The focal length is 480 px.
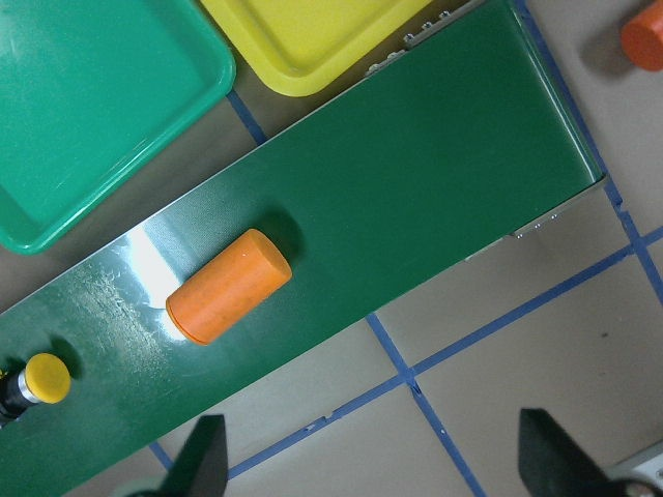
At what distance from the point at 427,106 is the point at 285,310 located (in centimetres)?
18.2

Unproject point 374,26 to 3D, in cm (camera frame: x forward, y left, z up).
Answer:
(36.5, -3.1, 16.9)

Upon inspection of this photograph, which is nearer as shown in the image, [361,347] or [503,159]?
[503,159]

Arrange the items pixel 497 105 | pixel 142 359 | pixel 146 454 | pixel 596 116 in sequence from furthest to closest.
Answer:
pixel 146 454
pixel 596 116
pixel 142 359
pixel 497 105

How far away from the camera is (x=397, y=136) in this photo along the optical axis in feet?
1.125

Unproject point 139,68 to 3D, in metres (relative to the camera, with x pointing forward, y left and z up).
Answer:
(0.397, 0.160, 0.148)

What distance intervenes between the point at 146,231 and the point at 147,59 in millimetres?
148

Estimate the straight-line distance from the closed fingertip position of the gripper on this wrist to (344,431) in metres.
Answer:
0.326

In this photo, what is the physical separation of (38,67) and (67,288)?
0.187 meters

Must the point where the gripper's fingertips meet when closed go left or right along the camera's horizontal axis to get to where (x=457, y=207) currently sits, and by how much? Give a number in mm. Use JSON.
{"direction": "right", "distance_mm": 78}

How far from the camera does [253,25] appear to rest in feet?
1.248

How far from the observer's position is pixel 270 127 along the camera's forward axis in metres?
0.408

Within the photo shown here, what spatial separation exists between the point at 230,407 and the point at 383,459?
0.516 ft

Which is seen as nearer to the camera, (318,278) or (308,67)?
(318,278)

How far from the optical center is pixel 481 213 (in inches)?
13.84

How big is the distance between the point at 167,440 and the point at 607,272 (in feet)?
1.446

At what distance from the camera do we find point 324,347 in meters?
0.447

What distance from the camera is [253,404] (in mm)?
459

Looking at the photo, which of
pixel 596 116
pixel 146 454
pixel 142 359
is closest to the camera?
pixel 142 359

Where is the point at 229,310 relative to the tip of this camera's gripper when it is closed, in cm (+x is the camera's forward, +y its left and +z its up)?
(18.7, 8.7, 1.3)

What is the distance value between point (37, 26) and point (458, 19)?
33.3cm

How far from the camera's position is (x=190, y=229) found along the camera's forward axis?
14.13 inches

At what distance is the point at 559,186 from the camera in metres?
0.347

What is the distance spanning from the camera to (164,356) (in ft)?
1.239

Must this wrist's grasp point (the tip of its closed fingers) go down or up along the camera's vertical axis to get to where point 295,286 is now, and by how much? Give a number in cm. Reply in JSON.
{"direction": "up", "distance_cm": 2.9}

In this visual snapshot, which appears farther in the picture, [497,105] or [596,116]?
[596,116]

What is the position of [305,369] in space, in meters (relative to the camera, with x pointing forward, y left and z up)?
(0.451, 0.027, -0.113)
